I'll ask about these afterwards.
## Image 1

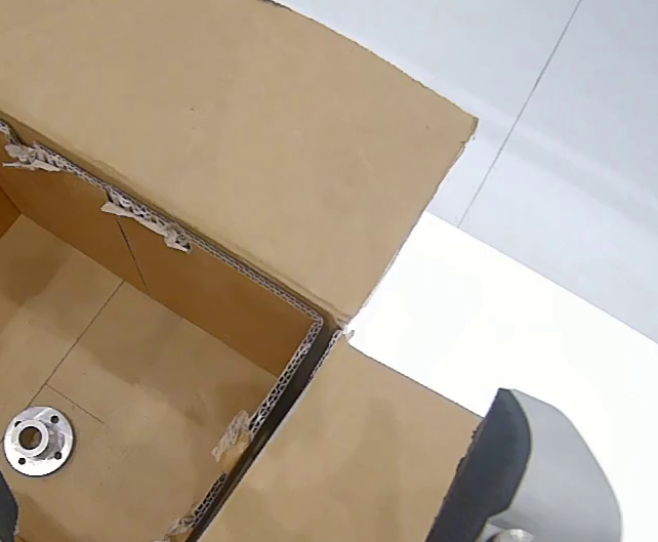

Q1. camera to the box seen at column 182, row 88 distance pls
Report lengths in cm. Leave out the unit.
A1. 28.7

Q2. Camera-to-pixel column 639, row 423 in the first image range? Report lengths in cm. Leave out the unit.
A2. 44.1

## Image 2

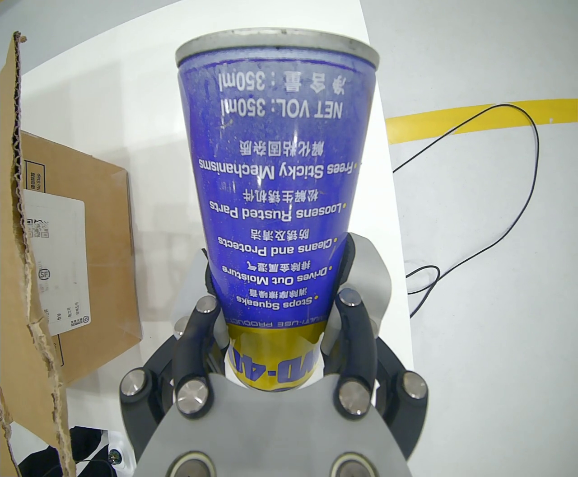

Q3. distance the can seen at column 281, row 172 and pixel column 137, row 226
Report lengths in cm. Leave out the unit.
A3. 30.6

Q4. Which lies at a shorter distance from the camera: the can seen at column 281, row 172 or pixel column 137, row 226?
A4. can seen at column 281, row 172

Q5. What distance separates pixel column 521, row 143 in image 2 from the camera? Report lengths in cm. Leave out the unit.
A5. 76.8

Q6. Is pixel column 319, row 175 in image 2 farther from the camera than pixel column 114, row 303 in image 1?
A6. No.

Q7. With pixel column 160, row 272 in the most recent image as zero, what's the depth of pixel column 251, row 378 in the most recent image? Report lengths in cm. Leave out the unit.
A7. -18.8

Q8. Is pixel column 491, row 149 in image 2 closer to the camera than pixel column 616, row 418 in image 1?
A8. No.

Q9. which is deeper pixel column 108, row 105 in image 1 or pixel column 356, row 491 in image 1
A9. pixel column 108, row 105 in image 1

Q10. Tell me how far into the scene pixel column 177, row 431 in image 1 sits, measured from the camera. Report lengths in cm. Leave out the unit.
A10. 37.8

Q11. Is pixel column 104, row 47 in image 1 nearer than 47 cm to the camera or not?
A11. Yes.

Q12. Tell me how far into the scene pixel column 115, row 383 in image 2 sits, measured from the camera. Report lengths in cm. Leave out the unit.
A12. 31.1

